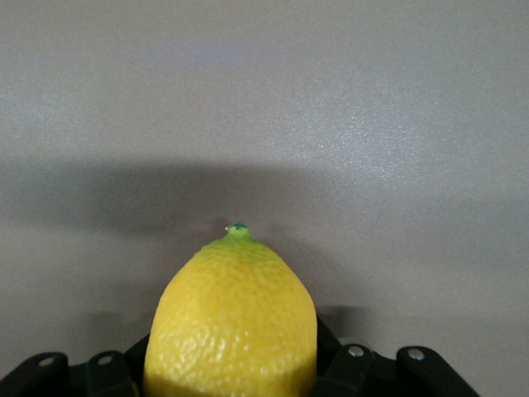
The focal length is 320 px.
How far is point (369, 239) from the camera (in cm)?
14.5
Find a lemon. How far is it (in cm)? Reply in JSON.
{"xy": [234, 328], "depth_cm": 9.0}
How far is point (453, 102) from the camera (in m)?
0.138
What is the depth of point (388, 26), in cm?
13.6
